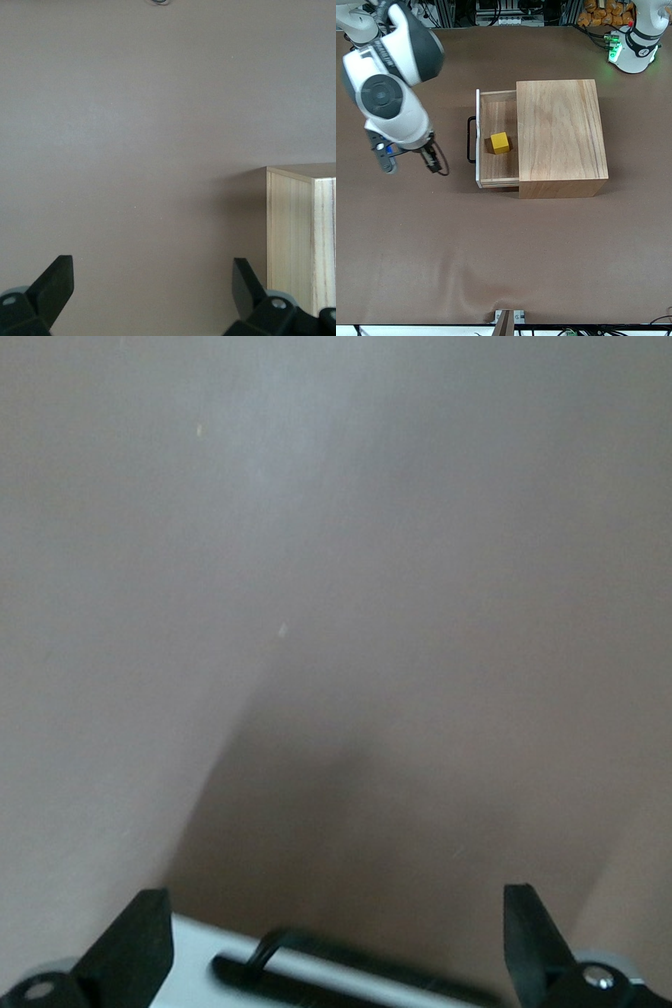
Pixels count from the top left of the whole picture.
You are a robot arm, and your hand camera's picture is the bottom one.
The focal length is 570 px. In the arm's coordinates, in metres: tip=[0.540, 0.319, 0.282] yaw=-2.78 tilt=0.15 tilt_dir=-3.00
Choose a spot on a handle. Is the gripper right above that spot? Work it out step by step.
Handle: pixel (359, 979)
Spot straight below the gripper: (305, 712)
Error right in the picture ≈ 0.022 m
Error up in the picture ≈ -0.124 m
Picture right, in the arm's axes = (cos(yaw), sin(yaw)) = (cos(-2.78), sin(-2.78)) = (-0.935, -0.354)
Picture up, in the arm's axes = (-sin(yaw), cos(yaw)) = (0.354, -0.935)
Move = error right · picture right + error up · picture up = 0.022 · (-0.935, -0.354) + (-0.124) · (0.354, -0.935) = (-0.064, 0.108) m
Target = tip + move = (0.540, 0.319) + (-0.064, 0.108) = (0.476, 0.427) m
Distance to move = √((-0.064)² + 0.108²) = 0.126 m
Lined up (within 0.02 m)? 0.126 ≥ 0.02, so no
